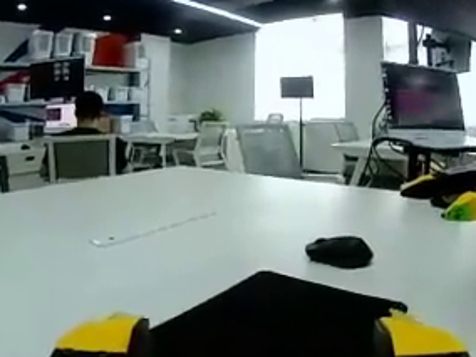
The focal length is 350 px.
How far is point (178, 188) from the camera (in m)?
1.029
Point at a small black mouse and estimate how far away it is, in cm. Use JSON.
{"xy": [342, 252], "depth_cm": 48.2}
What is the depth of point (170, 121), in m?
4.553
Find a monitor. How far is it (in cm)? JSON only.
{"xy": [419, 93], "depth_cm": 107.5}
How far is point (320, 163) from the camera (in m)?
5.511
